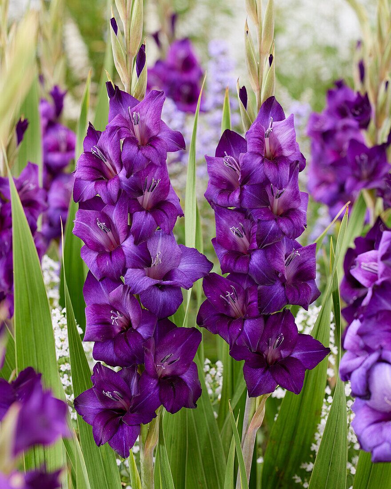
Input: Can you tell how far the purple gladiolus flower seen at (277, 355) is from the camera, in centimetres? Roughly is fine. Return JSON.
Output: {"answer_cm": 65}
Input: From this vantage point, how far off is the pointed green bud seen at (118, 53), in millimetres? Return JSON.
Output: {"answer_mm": 642}
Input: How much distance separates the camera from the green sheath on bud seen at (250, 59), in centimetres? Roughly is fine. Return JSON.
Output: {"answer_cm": 67}
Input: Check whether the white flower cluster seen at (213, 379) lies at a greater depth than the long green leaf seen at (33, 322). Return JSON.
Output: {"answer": true}
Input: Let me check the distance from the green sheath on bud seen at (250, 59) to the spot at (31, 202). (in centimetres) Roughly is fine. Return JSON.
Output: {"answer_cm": 39}
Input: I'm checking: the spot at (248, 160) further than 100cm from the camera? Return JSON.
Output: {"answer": false}
